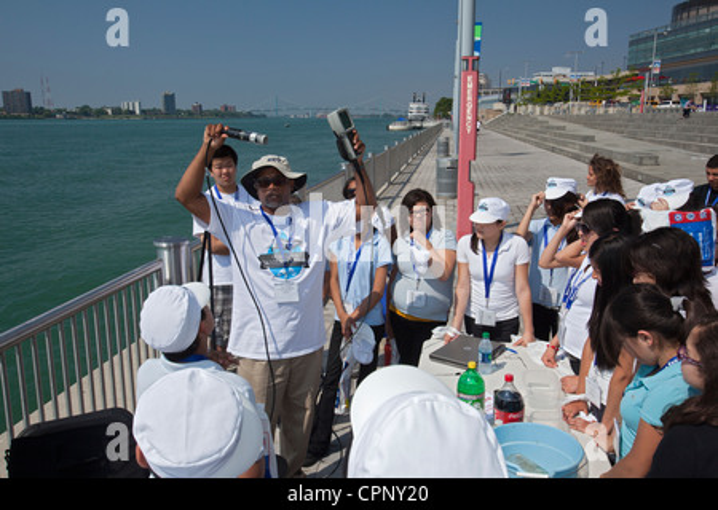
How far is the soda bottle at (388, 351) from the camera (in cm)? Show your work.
Edge pixels: (388, 338), (387, 365)
True size ≈ 21.3 cm
Size in pixels = sqrt((388 - 387)^2 + (365 - 338)^2) = 27 px
Focal length ≈ 530 px
Distance = focal length * true size / size in pixels = 530 * 21.3 / 27 = 418.1 cm
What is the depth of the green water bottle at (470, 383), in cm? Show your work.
Edge pixels: (473, 361), (471, 405)
True size ≈ 22.6 cm
Size in pixels = sqrt((473 - 471)^2 + (405 - 361)^2) = 44 px
Distance = focal length * true size / size in pixels = 530 * 22.6 / 44 = 272.2 cm
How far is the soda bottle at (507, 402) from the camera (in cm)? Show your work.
Edge pixels: (507, 373), (509, 423)
True size ≈ 23.9 cm
Size in pixels = sqrt((509 - 507)^2 + (423 - 373)^2) = 50 px
Distance = focal length * true size / size in pixels = 530 * 23.9 / 50 = 253.3 cm
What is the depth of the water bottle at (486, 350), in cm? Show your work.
Edge pixels: (485, 331), (485, 374)
True size ≈ 25.3 cm
Size in pixels = 374 - 331 = 43 px
Distance = focal length * true size / size in pixels = 530 * 25.3 / 43 = 311.8 cm
